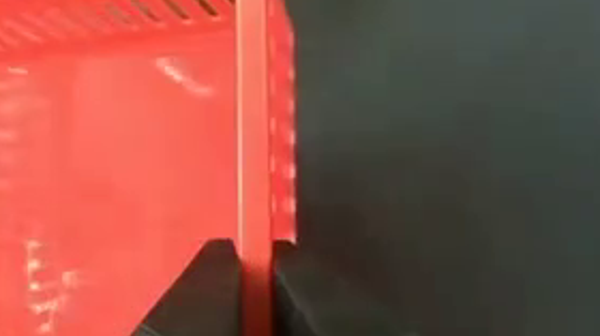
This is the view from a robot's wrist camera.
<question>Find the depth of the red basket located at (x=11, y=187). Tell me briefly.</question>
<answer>Roughly 17.8 cm.</answer>
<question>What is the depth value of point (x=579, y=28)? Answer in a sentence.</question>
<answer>It's 25.6 cm away.</answer>
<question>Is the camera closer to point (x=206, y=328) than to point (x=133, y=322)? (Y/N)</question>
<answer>Y.</answer>
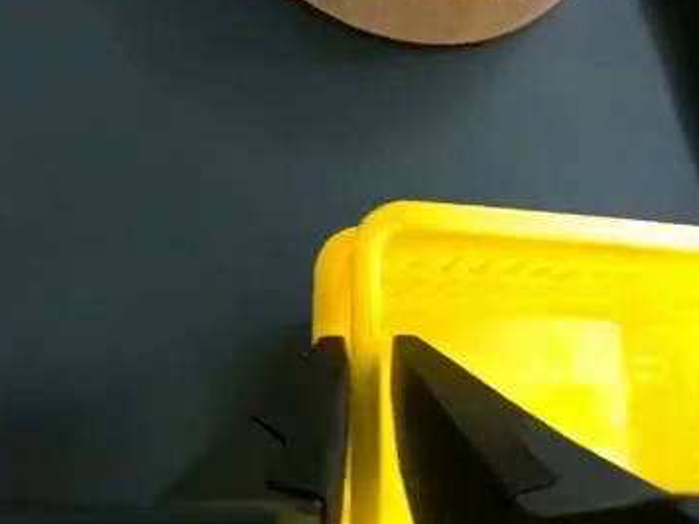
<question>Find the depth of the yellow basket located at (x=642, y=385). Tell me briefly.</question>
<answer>Roughly 16.6 cm.</answer>
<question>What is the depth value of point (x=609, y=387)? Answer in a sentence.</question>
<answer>It's 16.3 cm away.</answer>
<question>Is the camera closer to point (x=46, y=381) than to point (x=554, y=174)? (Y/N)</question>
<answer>Y.</answer>
